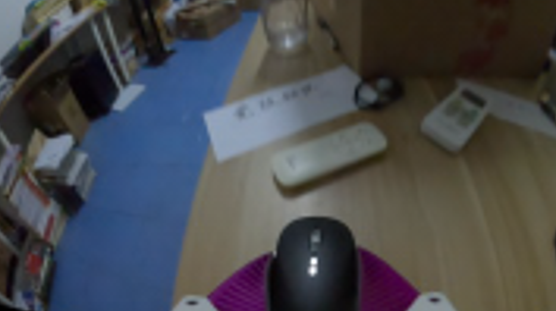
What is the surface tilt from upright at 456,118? Approximately 88°
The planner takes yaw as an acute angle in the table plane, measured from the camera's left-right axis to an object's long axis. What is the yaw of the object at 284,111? Approximately 23°
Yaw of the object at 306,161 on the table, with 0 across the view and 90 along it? Approximately 19°
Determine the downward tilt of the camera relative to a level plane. Approximately 48°
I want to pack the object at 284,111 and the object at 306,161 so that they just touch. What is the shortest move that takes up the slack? Approximately 1.4 inches
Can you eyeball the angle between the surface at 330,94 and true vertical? Approximately 89°
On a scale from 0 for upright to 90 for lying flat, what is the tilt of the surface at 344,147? Approximately 89°
